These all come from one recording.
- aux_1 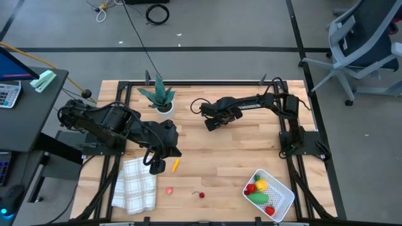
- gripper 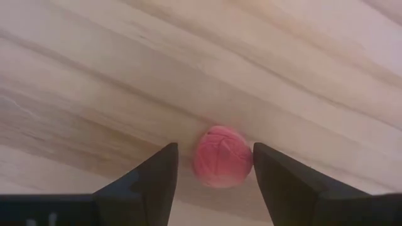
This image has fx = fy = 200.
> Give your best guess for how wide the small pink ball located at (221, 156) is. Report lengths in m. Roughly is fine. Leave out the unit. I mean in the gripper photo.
0.03
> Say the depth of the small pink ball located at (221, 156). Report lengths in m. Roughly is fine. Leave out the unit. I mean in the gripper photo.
0.11
